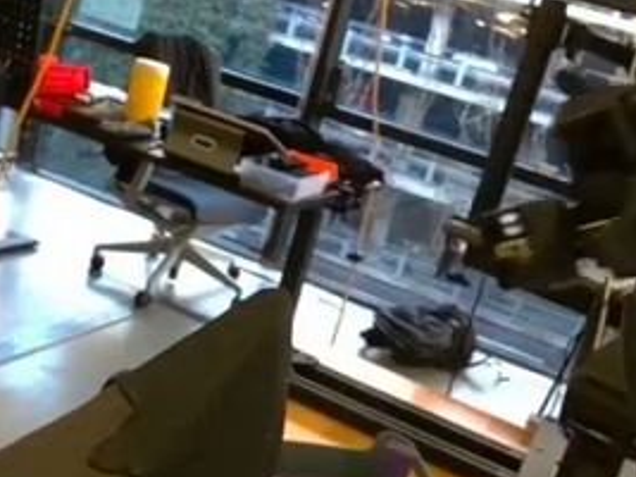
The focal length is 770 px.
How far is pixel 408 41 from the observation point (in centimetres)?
357.2

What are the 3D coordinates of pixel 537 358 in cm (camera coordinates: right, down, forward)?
(97.0, 52.8, 335.4)

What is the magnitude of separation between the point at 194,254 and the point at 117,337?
0.741m

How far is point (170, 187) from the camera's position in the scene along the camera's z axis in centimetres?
321.6

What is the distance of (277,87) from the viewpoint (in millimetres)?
3856

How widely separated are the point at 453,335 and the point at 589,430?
8.104 feet

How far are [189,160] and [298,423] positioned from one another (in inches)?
60.18

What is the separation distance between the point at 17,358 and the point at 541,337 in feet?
6.851

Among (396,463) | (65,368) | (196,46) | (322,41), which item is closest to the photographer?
(396,463)

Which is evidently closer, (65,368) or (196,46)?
(65,368)

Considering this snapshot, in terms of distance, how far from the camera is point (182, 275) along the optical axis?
3589 mm

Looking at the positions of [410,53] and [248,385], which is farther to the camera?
[410,53]

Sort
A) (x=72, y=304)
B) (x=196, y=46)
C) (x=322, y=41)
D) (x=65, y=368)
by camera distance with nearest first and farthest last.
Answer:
(x=65, y=368) → (x=72, y=304) → (x=196, y=46) → (x=322, y=41)

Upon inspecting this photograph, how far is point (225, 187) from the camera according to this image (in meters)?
2.225

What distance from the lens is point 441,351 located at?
10.274 ft

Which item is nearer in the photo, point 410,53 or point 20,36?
point 20,36

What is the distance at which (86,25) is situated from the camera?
4212mm

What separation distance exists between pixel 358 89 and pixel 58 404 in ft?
6.713

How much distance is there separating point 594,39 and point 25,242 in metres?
2.802

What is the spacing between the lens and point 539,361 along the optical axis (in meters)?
3.350

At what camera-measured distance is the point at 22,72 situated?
2386mm

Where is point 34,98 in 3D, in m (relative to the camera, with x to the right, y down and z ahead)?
(-0.860, -0.430, 2.414)

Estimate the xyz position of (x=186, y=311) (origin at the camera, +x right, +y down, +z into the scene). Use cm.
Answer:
(-52.5, 29.2, 322.6)
